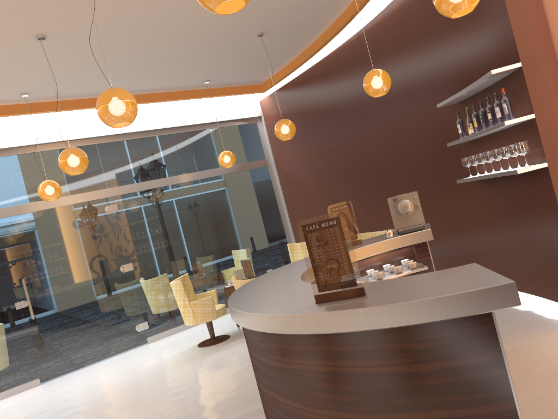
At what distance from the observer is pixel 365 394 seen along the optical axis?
84.9 inches

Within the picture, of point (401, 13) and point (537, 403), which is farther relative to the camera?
point (401, 13)

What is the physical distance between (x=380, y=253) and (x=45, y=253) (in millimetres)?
5409

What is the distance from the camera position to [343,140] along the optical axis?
7.90 m

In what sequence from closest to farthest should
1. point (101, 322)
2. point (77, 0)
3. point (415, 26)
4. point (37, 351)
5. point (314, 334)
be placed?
point (314, 334)
point (77, 0)
point (415, 26)
point (37, 351)
point (101, 322)

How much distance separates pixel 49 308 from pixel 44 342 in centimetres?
49

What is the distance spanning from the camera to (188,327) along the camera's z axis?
835cm

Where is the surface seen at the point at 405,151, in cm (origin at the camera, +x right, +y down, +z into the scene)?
(175, -79, 667)

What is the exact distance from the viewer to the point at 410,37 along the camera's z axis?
600 cm

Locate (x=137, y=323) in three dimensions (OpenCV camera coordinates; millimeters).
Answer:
(-2313, 1867, 7904)

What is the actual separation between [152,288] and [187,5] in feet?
15.4

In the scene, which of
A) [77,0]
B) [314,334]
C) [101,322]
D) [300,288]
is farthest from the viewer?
[101,322]

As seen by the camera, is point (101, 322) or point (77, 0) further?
point (101, 322)

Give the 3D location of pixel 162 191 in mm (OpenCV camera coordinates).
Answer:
(-2036, -310, 8456)

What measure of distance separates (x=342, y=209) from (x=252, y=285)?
4.23 ft

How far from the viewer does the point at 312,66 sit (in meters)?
8.16

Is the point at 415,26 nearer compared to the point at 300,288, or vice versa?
the point at 300,288

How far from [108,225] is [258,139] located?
11.2 ft

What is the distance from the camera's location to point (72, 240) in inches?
297

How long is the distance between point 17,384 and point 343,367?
21.1 feet

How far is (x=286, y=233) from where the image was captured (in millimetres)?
9714

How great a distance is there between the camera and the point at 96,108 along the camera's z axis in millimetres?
3530

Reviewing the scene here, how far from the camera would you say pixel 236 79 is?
851 cm
